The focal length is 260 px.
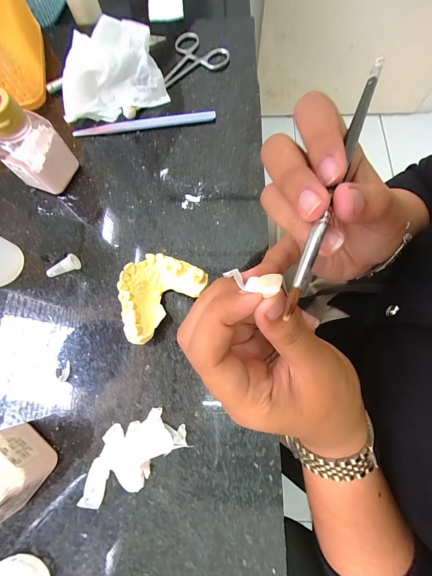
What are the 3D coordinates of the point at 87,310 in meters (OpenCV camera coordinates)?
(-0.104, 0.018, 0.205)

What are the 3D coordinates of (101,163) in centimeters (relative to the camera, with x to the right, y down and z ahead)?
(-10.9, -11.8, 24.3)

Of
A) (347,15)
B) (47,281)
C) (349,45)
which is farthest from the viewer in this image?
(349,45)

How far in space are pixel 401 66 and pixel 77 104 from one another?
1.332 m

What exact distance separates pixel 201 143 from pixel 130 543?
12.40 inches

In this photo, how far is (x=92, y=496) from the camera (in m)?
0.168

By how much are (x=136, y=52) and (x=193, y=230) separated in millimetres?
179

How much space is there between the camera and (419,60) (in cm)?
98.0

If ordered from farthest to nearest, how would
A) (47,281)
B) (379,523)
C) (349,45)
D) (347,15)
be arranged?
(349,45), (347,15), (47,281), (379,523)

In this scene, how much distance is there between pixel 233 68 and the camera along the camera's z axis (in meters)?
0.268

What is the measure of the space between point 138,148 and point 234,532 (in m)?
0.314

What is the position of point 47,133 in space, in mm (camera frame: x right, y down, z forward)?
(-138, -126, 209)

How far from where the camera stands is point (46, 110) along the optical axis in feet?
0.870

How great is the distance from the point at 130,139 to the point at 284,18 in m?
0.860

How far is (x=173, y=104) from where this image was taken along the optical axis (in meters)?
0.262

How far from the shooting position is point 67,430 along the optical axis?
7.15 inches

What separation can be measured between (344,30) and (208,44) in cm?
96.8

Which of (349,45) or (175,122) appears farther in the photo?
(349,45)

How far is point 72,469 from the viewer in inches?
6.88

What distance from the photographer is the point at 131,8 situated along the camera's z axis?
38.2cm

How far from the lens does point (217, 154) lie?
0.241 meters

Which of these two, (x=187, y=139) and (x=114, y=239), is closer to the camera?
(x=114, y=239)

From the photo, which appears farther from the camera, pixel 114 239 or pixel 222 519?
pixel 114 239
